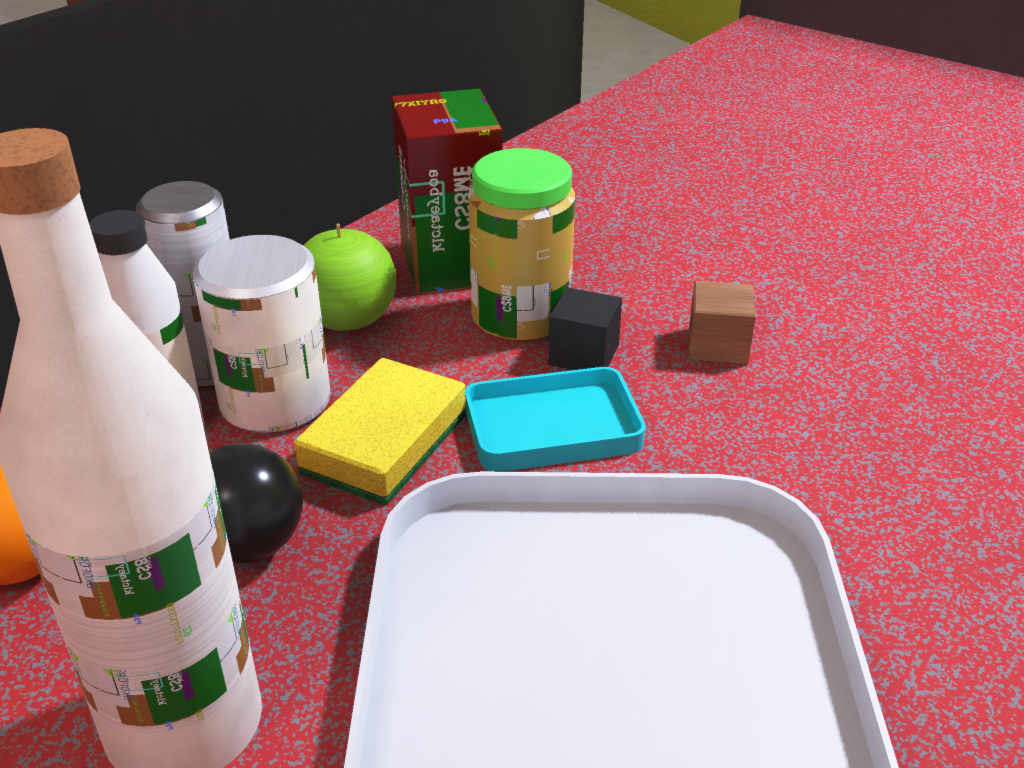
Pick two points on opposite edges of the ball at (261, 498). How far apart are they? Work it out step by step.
Real size ≈ 6.2 cm
Opposite edges: (249, 443), (273, 553)
Size in the image = √((273 - 249)² + (553 - 443)²) = 113 px
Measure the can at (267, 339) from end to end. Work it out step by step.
Real size ≈ 12.5 cm
Opposite edges: (247, 236), (285, 430)
Size in the image = √((285 - 247)² + (430 - 236)²) = 198 px
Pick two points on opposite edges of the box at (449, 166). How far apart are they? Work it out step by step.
Real size ≈ 14.9 cm
Opposite edges: (445, 92), (458, 289)
Size in the image = √((458 - 445)² + (289 - 92)²) = 197 px
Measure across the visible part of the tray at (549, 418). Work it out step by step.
Real size ≈ 11.2 cm
Opposite edges: (471, 429), (636, 407)
Size in the image = √((636 - 471)² + (429 - 407)²) = 166 px
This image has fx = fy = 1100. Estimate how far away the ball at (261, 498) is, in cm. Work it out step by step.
Distance from the camera = focal length · real size / size in the image = 1100 · 6.2 / 113 = 60.4 cm
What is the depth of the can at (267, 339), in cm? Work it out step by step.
Distance from the camera = focal length · real size / size in the image = 1100 · 12.5 / 198 = 69.4 cm
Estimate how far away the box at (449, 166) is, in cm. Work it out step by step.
Distance from the camera = focal length · real size / size in the image = 1100 · 14.9 / 197 = 83.2 cm
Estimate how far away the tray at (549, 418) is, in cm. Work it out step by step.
Distance from the camera = focal length · real size / size in the image = 1100 · 11.2 / 166 = 74.2 cm
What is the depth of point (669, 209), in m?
0.97
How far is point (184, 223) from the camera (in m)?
0.68
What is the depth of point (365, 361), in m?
0.78
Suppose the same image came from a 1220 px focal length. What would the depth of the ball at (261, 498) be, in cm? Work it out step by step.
Distance from the camera = focal length · real size / size in the image = 1220 · 6.2 / 113 = 66.9 cm
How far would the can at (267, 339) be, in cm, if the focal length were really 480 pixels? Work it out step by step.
Distance from the camera = focal length · real size / size in the image = 480 · 12.5 / 198 = 30.3 cm
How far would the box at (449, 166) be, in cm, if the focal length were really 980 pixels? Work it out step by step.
Distance from the camera = focal length · real size / size in the image = 980 · 14.9 / 197 = 74.1 cm
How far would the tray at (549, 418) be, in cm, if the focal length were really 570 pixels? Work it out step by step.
Distance from the camera = focal length · real size / size in the image = 570 · 11.2 / 166 = 38.5 cm
